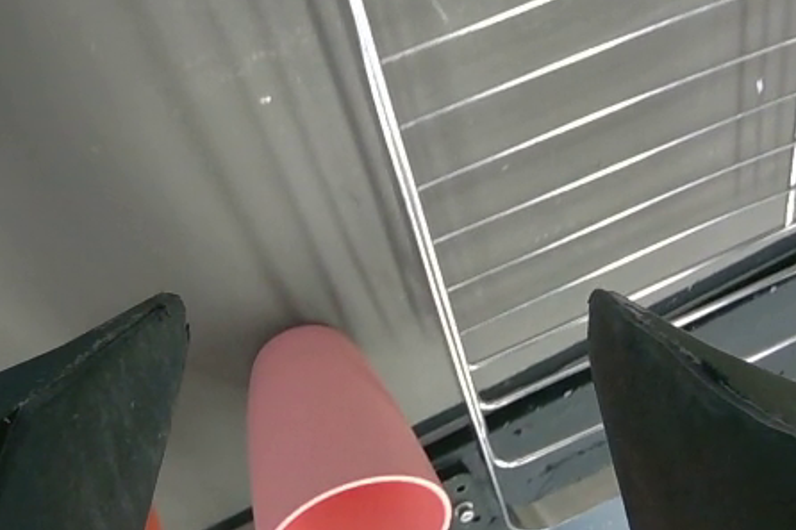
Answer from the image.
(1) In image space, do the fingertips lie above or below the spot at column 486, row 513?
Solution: above
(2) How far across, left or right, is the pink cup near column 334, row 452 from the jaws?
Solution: 0.019m to the left
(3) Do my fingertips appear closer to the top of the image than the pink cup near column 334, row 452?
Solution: yes
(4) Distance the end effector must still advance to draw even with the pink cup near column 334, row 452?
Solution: 0.023m
